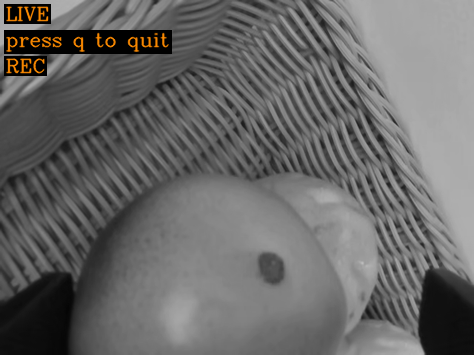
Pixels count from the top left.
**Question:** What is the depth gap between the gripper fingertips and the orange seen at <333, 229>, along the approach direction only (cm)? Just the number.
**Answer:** 6.3

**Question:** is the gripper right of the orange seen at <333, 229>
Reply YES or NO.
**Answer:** NO

